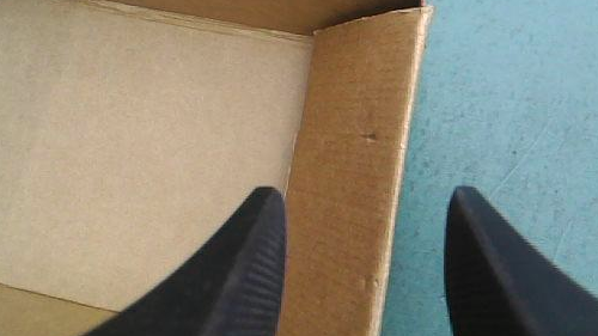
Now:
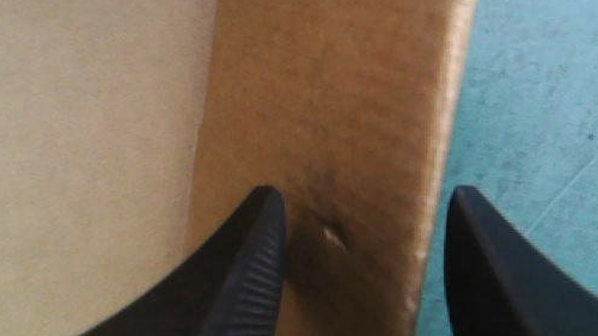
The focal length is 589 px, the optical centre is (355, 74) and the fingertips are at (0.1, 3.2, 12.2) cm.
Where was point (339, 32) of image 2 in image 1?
[363, 72]
